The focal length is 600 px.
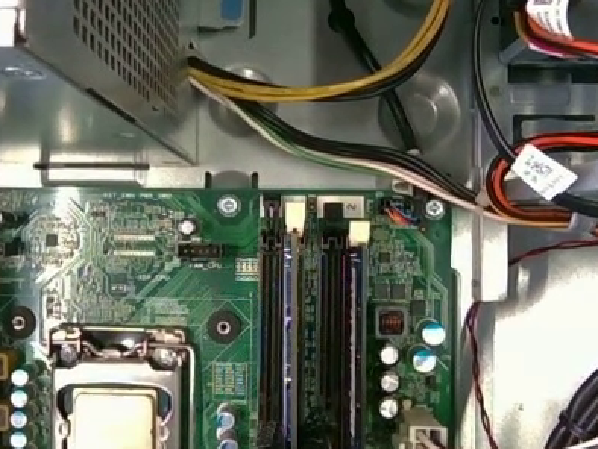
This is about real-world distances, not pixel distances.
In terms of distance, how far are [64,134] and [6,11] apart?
7.8 cm

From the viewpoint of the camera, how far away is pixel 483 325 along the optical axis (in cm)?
22.8

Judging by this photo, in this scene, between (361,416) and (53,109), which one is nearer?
(53,109)

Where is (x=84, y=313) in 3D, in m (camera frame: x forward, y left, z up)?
(0.213, 0.078, -0.032)

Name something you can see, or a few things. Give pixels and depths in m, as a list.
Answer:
- green motherboard (149, 282): 0.214 m

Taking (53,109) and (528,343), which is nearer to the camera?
(53,109)

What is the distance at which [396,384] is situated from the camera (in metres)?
0.205

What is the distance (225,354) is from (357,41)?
0.125 metres

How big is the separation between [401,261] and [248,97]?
7.9cm

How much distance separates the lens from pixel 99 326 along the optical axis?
0.210 metres

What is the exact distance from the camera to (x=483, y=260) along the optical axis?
222 mm

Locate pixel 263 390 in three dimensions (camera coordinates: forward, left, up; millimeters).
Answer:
(209, 13, -58)

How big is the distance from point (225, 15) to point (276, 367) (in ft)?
0.433

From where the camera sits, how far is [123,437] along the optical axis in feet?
0.680

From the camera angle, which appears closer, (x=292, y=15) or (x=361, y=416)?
(x=361, y=416)

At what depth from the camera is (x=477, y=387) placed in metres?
0.221

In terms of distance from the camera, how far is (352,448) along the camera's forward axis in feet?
0.647

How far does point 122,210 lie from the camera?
21.4 centimetres
